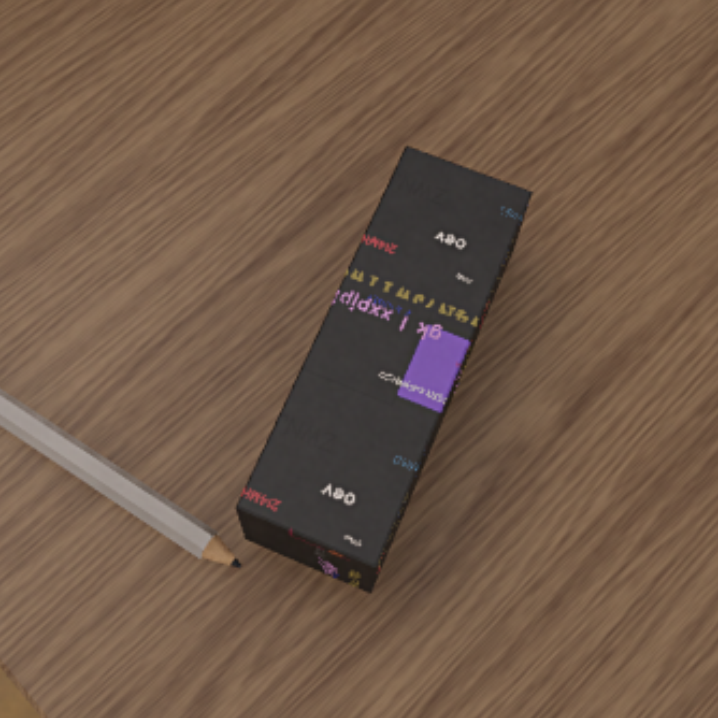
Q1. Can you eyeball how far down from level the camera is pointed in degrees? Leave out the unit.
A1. 69

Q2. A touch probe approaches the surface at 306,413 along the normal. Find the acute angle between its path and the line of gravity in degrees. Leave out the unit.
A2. 0

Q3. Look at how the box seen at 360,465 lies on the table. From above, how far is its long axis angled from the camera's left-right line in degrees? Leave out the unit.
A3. 67

